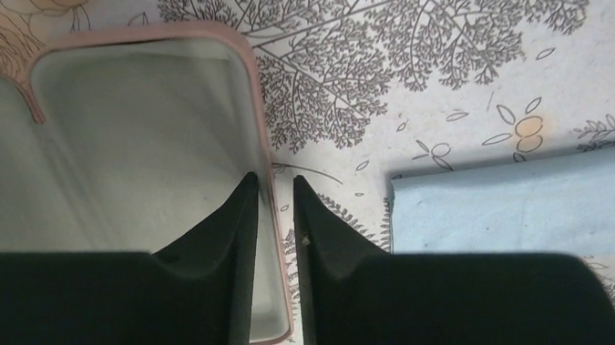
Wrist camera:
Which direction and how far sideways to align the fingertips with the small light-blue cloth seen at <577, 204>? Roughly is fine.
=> Looks like 12 cm right.
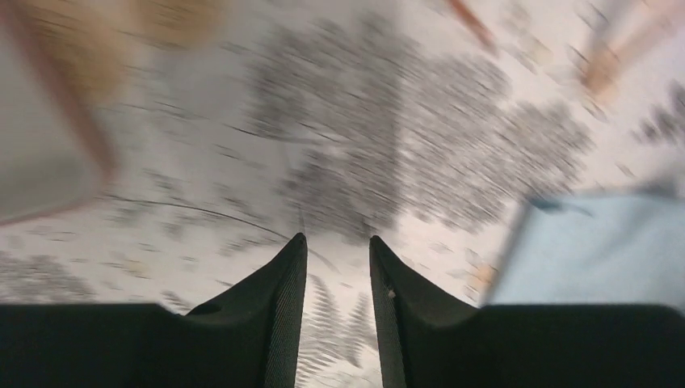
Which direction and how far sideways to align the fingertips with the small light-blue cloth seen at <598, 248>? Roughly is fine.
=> Looks like 12 cm right.
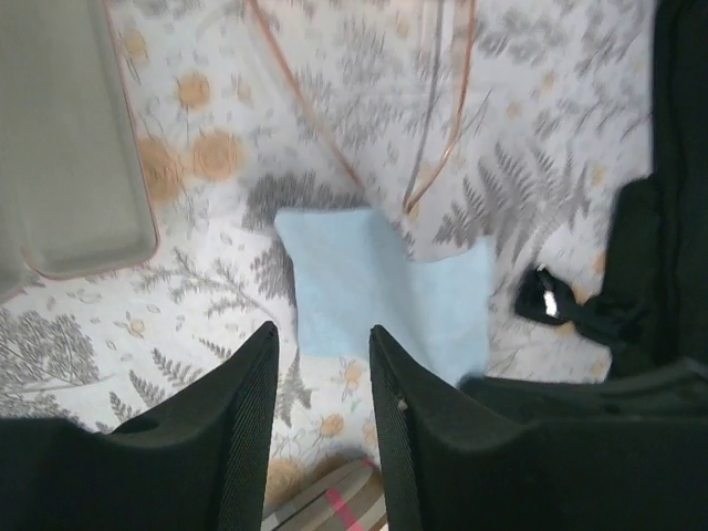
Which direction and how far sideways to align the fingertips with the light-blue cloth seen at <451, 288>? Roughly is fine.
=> Looks like 10 cm right.
